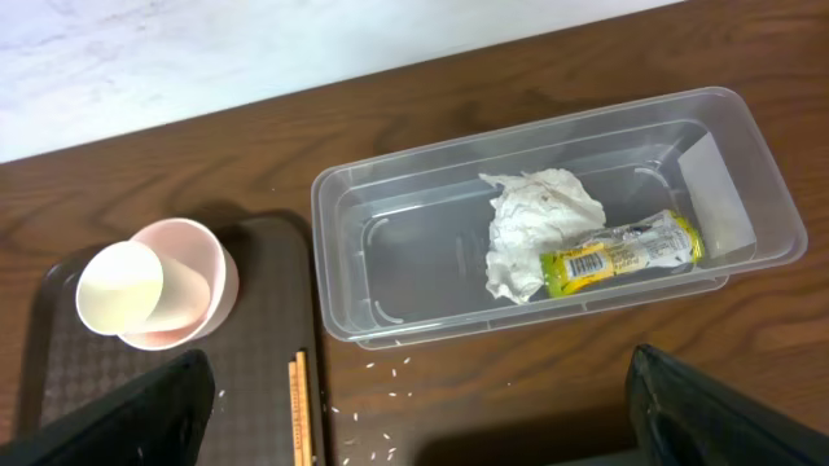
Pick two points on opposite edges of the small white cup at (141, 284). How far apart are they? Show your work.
Physical size ≈ 7.3 cm
Edge pixels: (138, 242), (145, 332)
Apparent size = √((145 - 138)² + (332 - 242)²) = 90 px
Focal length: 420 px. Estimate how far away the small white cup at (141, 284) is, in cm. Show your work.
Depth = focal length · physical size / apparent size = 420 · 7.3 / 90 = 34.1 cm
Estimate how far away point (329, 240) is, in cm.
32.8
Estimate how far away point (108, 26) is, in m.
0.360
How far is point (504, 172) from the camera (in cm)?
37.4
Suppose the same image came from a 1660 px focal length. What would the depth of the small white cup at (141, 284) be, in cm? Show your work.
Depth = focal length · physical size / apparent size = 1660 · 7.3 / 90 = 134.6 cm
